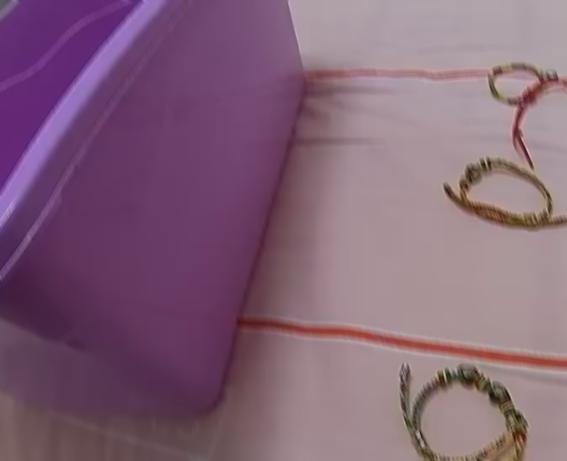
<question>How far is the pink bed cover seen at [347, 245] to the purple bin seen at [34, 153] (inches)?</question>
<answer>8.1</answer>
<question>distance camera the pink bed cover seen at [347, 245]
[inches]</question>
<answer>12.4</answer>
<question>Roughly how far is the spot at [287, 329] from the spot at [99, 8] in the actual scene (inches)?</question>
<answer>13.8</answer>
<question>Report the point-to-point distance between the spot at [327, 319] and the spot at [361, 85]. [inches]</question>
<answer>8.6</answer>
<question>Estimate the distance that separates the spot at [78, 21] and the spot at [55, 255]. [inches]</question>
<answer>14.5</answer>
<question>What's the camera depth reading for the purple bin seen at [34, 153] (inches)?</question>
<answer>5.9</answer>
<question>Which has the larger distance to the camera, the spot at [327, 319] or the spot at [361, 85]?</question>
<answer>spot at [361, 85]</answer>
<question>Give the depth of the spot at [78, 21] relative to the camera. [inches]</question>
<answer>17.2</answer>
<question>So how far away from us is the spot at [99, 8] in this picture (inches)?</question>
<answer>17.1</answer>
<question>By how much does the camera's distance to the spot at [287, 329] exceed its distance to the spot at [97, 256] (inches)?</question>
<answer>4.4</answer>
